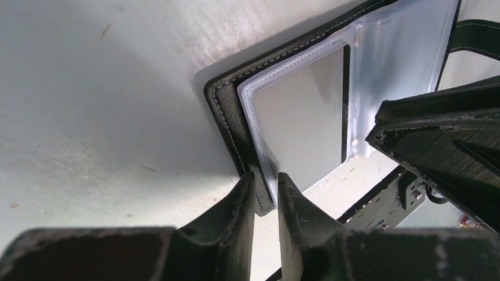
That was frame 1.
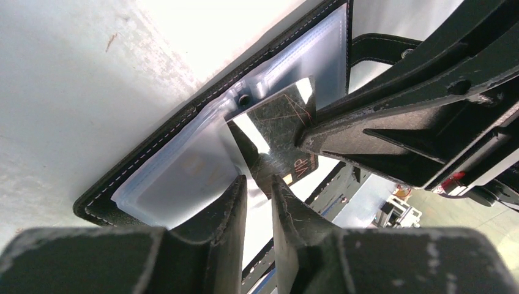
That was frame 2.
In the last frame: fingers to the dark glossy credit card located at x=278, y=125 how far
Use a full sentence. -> The Euclidean distance from the gripper fingertips to the dark glossy credit card located at x=278, y=125 is 1.3 in.
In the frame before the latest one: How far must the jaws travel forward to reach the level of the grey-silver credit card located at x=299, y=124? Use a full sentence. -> For the fingertips to be even with the grey-silver credit card located at x=299, y=124, the arm must advance 0.8 in.
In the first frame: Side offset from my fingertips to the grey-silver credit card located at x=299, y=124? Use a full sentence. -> With respect to the gripper tips, the lateral displacement of the grey-silver credit card located at x=299, y=124 is 0.7 in to the right.
